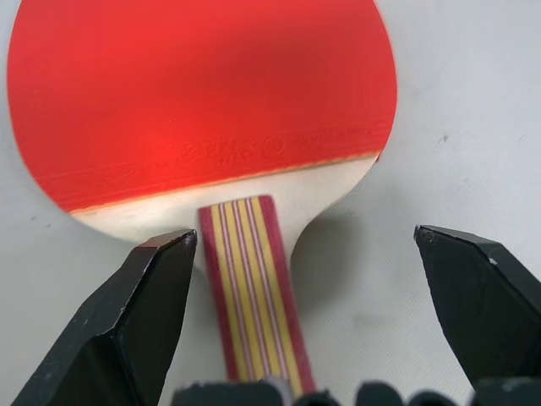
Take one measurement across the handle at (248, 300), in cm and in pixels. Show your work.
Real size ≈ 2.5 cm
Endpoints: (217, 308), (291, 291)
Size in the image = √((291 - 217)² + (308 - 291)²) = 76 px
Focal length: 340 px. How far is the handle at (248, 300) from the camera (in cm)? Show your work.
Depth = focal length × real size / size in the image = 340 × 2.5 / 76 = 11.2 cm
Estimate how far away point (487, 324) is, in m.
0.07
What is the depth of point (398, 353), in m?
0.11
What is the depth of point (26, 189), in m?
0.12
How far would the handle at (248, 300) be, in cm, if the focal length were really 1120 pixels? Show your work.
Depth = focal length × real size / size in the image = 1120 × 2.5 / 76 = 36.8 cm
